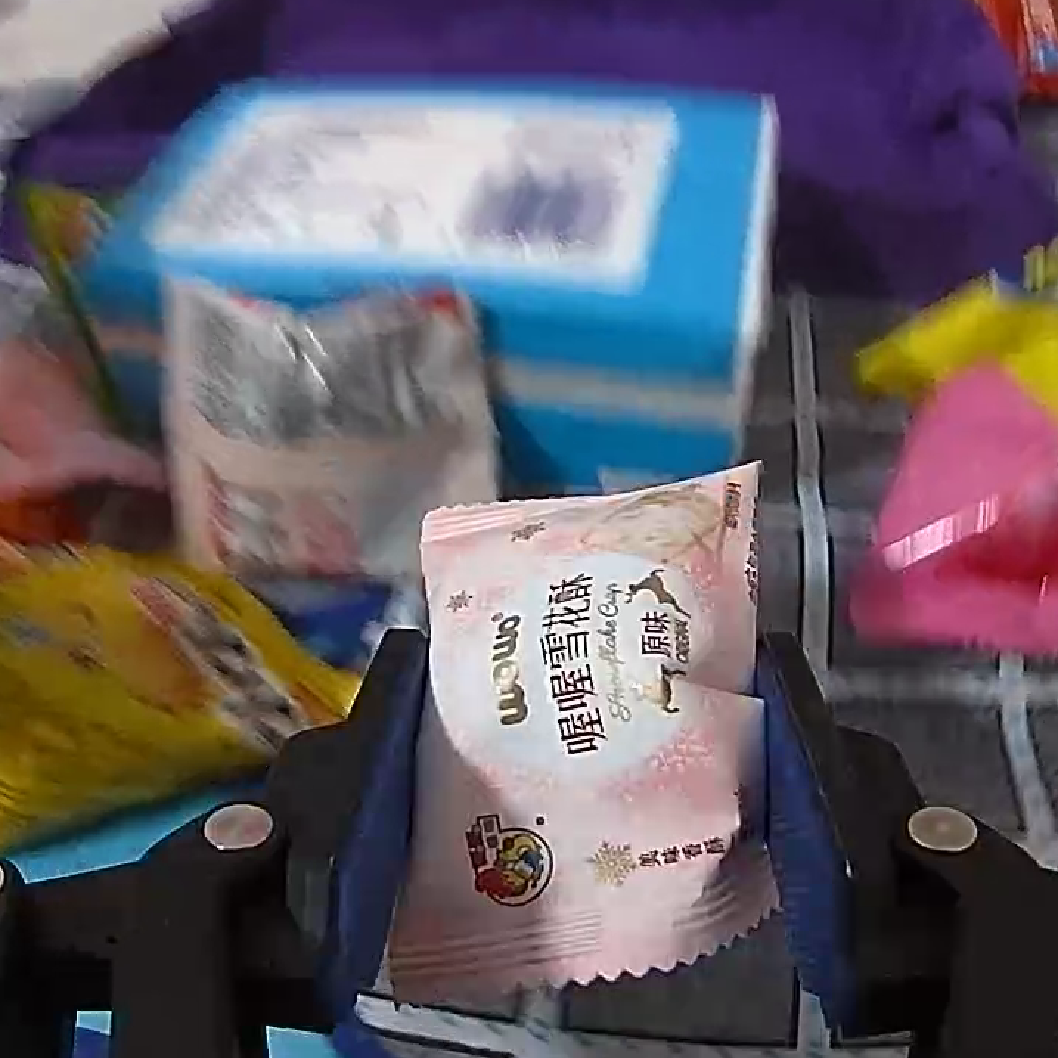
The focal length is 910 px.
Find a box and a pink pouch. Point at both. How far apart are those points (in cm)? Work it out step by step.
Box: pixel (601, 222), depth ≈ 18.0 cm
Pink pouch: pixel (585, 835), depth ≈ 9.4 cm
Gap in the image plane ≈ 8.6 cm
Depth gap = 18.0 - 9.4 = 8.6 cm
Distance = √(gap in the image plane² + depth gap²) = √(8.6² + 8.6²) = 12.2 cm
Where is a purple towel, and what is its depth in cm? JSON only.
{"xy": [912, 189], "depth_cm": 23.2}
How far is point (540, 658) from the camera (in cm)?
10.2
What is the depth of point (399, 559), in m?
0.18
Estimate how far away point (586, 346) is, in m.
0.17
